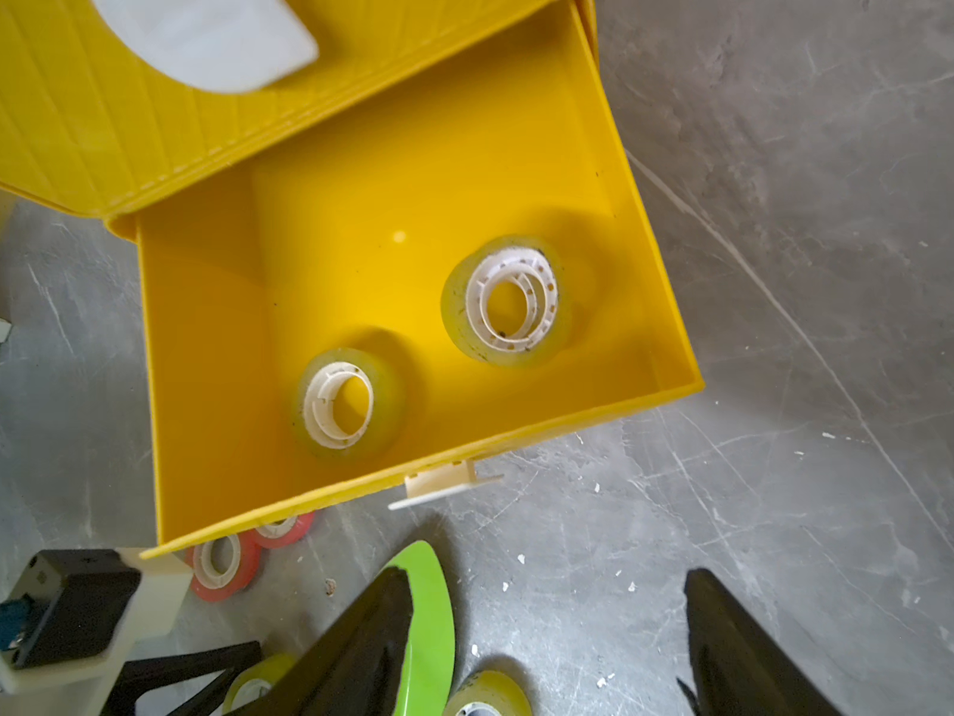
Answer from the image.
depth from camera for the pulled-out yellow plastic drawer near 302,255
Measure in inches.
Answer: roughly 8.2 inches
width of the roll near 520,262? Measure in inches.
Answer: roughly 2.1 inches
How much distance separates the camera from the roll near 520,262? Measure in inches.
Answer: roughly 6.2 inches
